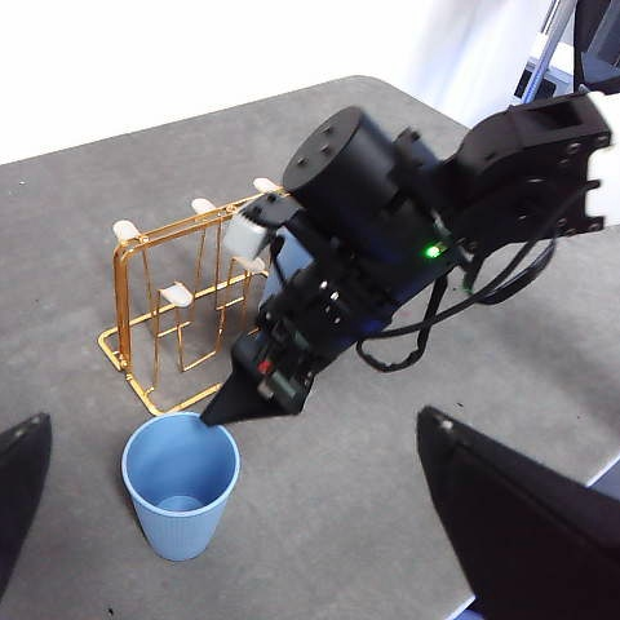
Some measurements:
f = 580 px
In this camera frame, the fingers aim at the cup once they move down.
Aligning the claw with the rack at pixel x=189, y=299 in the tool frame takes 1.5 in left and 3.5 in down.
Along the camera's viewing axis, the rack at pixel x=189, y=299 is 19.1 in out.
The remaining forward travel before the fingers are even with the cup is 11.6 in.
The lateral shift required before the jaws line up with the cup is 1.8 in left.
